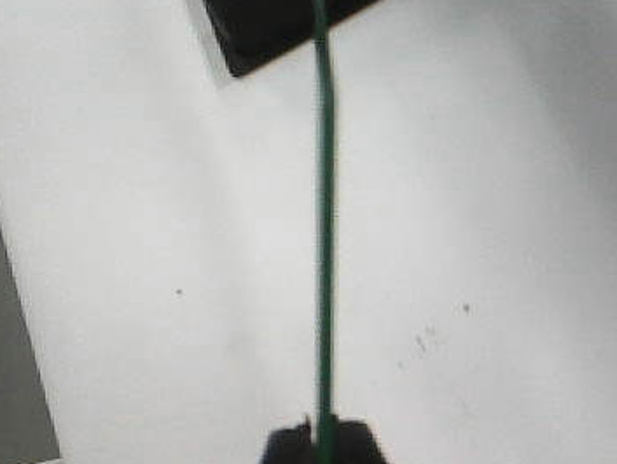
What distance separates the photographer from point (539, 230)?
0.250 meters

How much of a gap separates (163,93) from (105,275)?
70mm

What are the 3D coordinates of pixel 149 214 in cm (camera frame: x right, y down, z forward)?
(-5.5, -0.6, 30.0)

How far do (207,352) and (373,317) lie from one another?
0.056 meters

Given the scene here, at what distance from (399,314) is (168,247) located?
0.279 ft

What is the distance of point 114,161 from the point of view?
0.312 m

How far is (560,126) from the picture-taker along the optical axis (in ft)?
0.847

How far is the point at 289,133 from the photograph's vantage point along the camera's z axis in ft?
0.955

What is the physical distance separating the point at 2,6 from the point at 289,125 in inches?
5.86

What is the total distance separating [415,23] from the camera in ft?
0.948

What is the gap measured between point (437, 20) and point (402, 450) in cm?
14.0

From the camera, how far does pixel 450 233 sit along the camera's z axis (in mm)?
259

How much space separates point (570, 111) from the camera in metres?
0.259

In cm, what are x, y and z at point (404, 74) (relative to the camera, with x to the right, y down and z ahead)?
(3.1, -5.1, 28.3)

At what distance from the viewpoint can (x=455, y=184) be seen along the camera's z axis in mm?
264

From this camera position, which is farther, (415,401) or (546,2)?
(546,2)

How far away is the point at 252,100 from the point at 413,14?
0.062 meters

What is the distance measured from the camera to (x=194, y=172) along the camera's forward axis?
29.9 centimetres

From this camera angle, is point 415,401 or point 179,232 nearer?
point 415,401

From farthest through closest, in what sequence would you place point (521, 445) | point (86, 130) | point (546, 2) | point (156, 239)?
point (86, 130), point (156, 239), point (546, 2), point (521, 445)

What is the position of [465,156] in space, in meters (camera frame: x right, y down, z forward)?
(0.048, -0.023, 0.266)

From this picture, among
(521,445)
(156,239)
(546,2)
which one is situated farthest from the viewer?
(156,239)

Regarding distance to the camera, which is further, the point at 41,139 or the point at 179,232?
the point at 41,139
